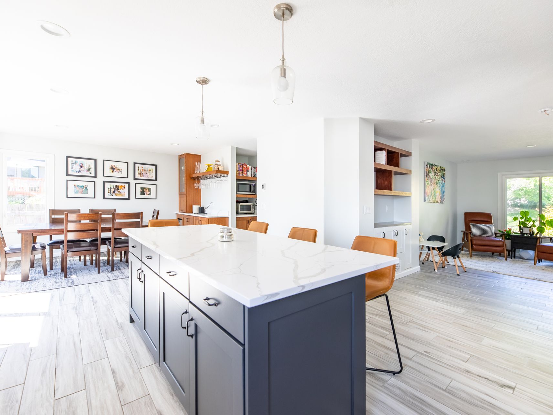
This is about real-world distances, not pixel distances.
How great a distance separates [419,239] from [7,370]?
5.37 meters

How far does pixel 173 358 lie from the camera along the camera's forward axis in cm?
151

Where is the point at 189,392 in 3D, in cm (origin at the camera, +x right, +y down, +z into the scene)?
(-43, 92, 132)

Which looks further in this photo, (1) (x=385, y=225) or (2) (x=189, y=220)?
(2) (x=189, y=220)

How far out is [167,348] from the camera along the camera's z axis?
5.18 feet

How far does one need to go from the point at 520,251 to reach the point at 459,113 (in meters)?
5.10

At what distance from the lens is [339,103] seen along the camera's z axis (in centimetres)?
304

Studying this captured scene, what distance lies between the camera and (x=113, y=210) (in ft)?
14.8

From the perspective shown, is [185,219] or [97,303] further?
[185,219]

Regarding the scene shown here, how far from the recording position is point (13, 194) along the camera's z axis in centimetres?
482

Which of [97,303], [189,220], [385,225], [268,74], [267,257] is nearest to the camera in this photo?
[267,257]

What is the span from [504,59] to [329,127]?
190cm

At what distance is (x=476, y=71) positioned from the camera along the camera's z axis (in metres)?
2.26

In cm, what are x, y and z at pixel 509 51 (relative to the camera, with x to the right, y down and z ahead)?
(175, -117, 197)

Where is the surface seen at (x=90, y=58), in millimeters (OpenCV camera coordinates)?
(-1492, -1193, 2137)

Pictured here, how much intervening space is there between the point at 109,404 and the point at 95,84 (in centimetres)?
272

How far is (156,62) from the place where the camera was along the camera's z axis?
219 cm

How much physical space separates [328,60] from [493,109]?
94.8 inches

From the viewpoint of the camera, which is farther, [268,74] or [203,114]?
[203,114]

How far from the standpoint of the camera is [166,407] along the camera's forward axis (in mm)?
1490

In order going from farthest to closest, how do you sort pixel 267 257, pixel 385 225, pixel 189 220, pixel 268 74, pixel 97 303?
pixel 189 220 > pixel 385 225 > pixel 97 303 > pixel 268 74 > pixel 267 257

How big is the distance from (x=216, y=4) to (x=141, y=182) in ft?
17.6

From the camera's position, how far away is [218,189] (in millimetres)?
5814
